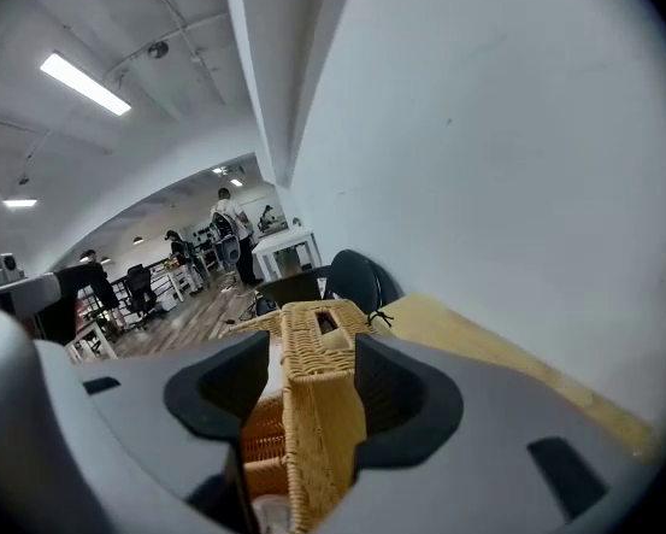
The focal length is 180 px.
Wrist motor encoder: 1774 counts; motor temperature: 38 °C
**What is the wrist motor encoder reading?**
1774 counts

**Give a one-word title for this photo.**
Workspace

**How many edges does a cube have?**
12 edges

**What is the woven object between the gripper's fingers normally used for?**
Storing or carrying things

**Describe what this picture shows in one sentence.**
A gripper with dark fingertips is positioned around part of a woven basket near a white wall, with people and desks in a large room behind it.

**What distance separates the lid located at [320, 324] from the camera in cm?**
27.4 cm from the camera.

